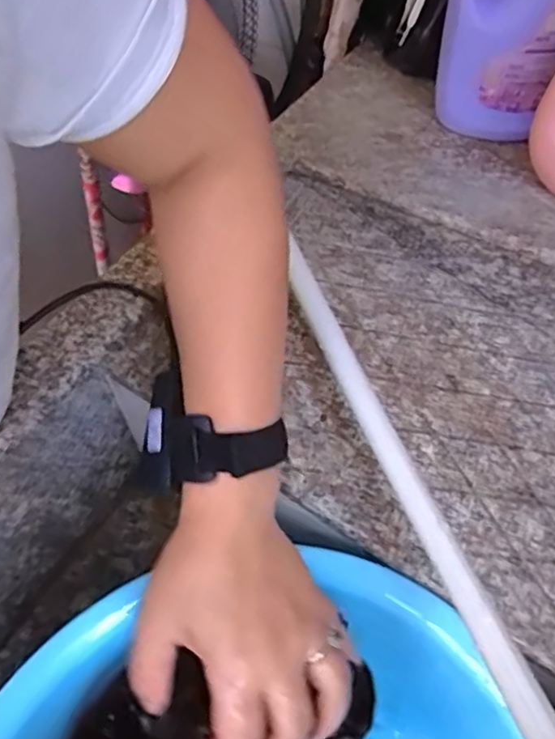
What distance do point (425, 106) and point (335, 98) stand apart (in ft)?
0.298

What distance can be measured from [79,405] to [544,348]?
0.381 meters

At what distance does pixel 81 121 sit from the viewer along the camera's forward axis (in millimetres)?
235

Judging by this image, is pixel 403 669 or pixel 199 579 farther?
pixel 403 669

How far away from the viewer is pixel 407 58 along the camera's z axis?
2.029 feet

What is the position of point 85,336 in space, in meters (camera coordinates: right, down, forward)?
(-0.129, -0.025, 0.443)

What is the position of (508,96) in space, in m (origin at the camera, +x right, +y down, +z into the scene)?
(0.202, -0.239, 0.515)

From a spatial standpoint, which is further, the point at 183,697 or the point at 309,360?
the point at 309,360

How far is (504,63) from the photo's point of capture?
491 millimetres

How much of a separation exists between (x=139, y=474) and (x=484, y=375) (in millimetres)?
325

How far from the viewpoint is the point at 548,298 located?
50.9 cm

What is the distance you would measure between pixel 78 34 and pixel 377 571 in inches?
14.38

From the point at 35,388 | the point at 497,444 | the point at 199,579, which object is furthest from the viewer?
the point at 497,444

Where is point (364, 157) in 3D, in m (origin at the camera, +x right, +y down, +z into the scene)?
(0.080, -0.193, 0.548)

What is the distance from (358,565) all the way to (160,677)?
0.493 ft

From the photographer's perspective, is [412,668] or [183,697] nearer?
[183,697]

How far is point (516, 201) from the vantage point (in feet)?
1.674

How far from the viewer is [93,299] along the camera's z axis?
1.508 feet

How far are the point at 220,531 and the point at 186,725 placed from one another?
9.9cm

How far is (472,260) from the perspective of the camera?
52.4 centimetres

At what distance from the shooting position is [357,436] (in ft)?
1.511

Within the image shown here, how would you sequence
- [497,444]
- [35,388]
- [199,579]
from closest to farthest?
1. [199,579]
2. [35,388]
3. [497,444]

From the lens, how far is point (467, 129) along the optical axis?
55.2 cm
